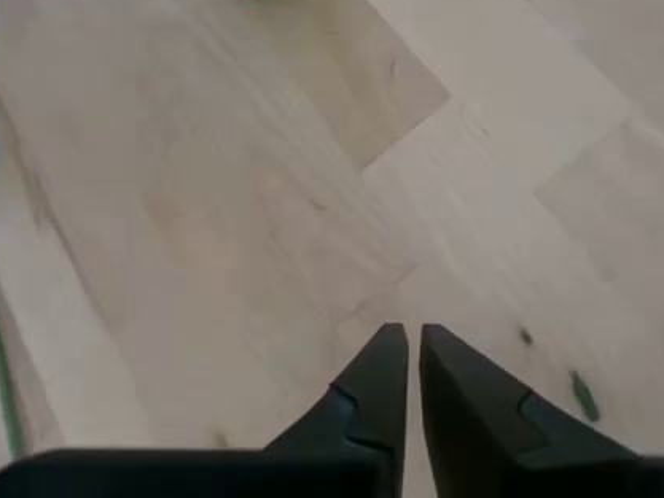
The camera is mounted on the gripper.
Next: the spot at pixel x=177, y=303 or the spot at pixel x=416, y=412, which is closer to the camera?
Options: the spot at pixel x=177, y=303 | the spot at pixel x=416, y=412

the spot at pixel x=416, y=412

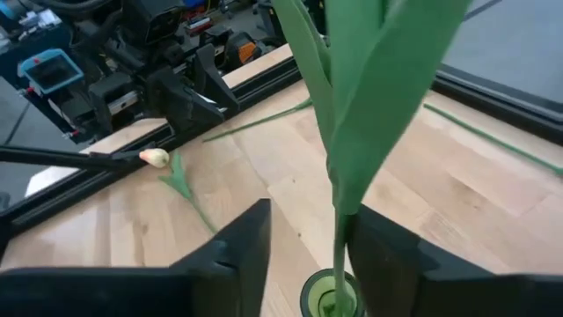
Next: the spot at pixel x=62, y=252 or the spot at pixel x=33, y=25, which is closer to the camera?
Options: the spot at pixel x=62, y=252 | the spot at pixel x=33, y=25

the spot at pixel x=62, y=252

